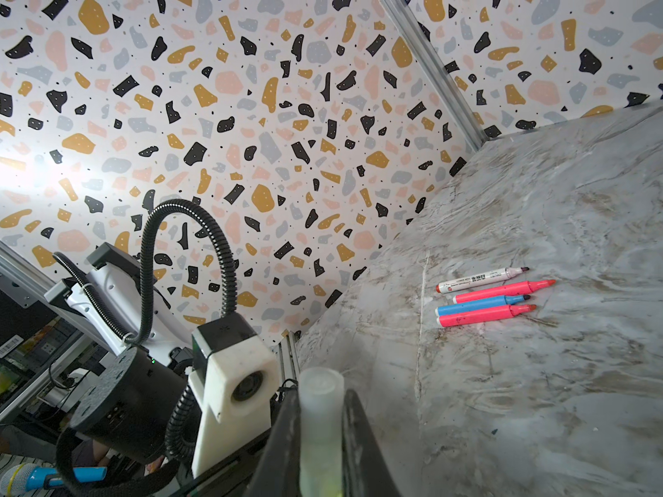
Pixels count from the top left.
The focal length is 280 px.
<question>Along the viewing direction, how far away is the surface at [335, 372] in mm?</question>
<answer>about 92 mm</answer>
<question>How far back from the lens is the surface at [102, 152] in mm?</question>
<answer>about 616 mm</answer>
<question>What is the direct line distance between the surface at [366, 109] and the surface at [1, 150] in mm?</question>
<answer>about 825 mm</answer>
